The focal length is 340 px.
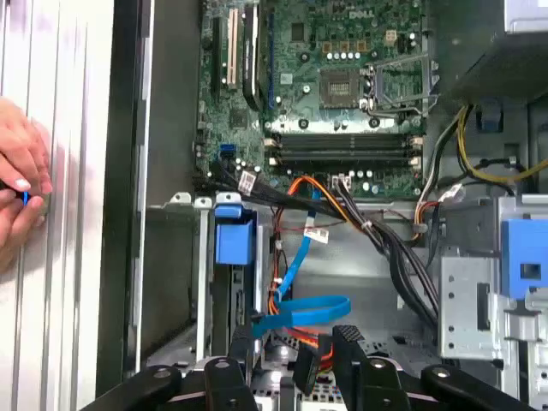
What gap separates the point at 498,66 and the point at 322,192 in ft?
0.549

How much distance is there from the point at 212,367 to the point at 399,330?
31.0cm

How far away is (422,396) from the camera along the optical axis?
0.102 m

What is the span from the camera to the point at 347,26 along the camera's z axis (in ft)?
1.220

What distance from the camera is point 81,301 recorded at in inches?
16.31

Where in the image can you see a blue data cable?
[300,312]

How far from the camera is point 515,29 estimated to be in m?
0.214

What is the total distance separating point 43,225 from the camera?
16.72 inches

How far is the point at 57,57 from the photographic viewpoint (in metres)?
0.438

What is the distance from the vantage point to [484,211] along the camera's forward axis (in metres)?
0.223

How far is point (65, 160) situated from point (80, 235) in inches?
3.81

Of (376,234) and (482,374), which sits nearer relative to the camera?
(482,374)

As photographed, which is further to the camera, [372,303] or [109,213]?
[372,303]

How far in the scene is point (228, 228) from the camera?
0.232 m

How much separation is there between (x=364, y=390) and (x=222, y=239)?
15.3 centimetres

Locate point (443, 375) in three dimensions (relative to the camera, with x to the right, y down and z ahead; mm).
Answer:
(54, 52, 105)

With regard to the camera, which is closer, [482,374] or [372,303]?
[482,374]

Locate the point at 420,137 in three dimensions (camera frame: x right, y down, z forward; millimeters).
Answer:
(152, -74, 346)
